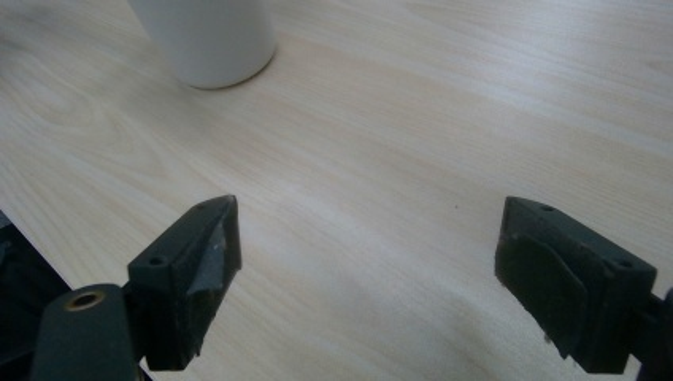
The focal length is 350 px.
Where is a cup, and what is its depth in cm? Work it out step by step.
Pixel: (211, 35)
Opposite edges: (157, 44), (275, 44)
Apparent size = 275 - 157 = 118 px
Actual size: about 6.8 cm
Distance from the camera = focal length * actual size / apparent size = 350 * 6.8 / 118 = 20.2 cm
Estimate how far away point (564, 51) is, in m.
0.19
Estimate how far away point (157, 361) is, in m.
0.07
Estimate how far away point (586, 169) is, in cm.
15.1
